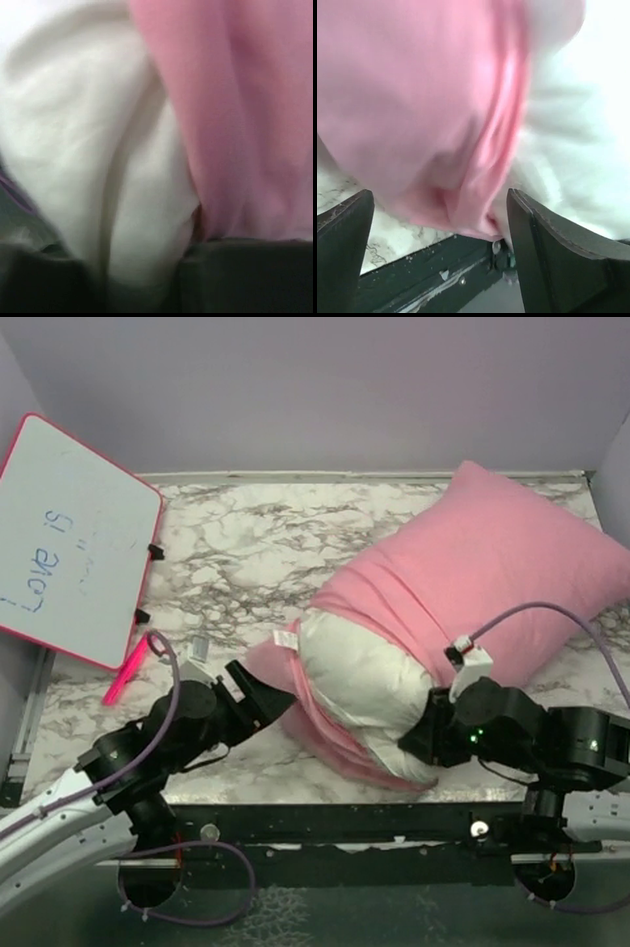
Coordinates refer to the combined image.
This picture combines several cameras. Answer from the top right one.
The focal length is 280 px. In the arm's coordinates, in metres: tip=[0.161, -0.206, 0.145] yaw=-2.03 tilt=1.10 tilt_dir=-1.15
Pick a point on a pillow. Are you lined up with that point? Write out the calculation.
Pillow: pixel (619, 130)
Where the gripper would land if lowered vertically: (360, 179)
Gap right in the image ~ 0.089 m
Gap up in the image ~ 0.034 m
Image right, in the arm's axes = (cos(yaw), sin(yaw)) = (cos(-2.03), sin(-2.03)) = (-0.443, -0.896)
Image up, in the arm's axes = (-sin(yaw), cos(yaw)) = (0.896, -0.443)
Move = gap right * image right + gap up * image up = 0.089 * (-0.443, -0.896) + 0.034 * (0.896, -0.443) = (-0.009, -0.095) m
New position = tip + move = (0.161, -0.206) + (-0.009, -0.095) = (0.152, -0.301) m
Length of the move = sqrt((-0.009)**2 + (-0.095)**2) = 0.095 m
Lined up (within 0.02 m)? 0.095 >= 0.02, so no
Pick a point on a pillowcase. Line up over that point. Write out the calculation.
Pillowcase: pixel (404, 98)
Where the gripper would land if lowered vertically: (360, 179)
Gap right in the image ~ -0.003 m
Gap up in the image ~ 0.052 m
Image right, in the arm's axes = (cos(yaw), sin(yaw)) = (cos(-2.03), sin(-2.03)) = (-0.443, -0.896)
Image up, in the arm's axes = (-sin(yaw), cos(yaw)) = (0.896, -0.443)
Move = gap right * image right + gap up * image up = -0.003 * (-0.443, -0.896) + 0.052 * (0.896, -0.443) = (0.048, -0.020) m
New position = tip + move = (0.161, -0.206) + (0.048, -0.020) = (0.209, -0.226) m
Length of the move = sqrt(0.048**2 + (-0.020)**2) = 0.052 m
Lined up before moving (within 0.02 m)? 0.052 >= 0.02, so no
